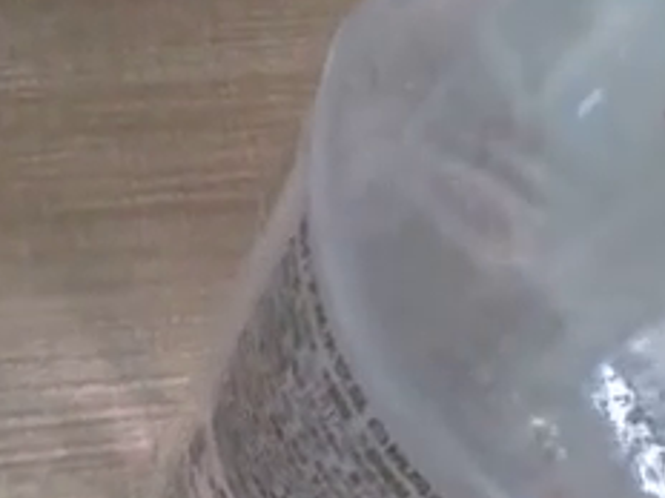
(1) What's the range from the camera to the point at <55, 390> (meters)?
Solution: 0.199
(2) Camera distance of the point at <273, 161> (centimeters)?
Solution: 24.1
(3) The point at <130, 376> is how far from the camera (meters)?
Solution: 0.205
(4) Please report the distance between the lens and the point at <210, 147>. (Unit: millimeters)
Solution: 237
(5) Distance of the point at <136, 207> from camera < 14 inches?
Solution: yep
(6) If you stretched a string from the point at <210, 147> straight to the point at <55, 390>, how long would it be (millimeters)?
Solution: 75
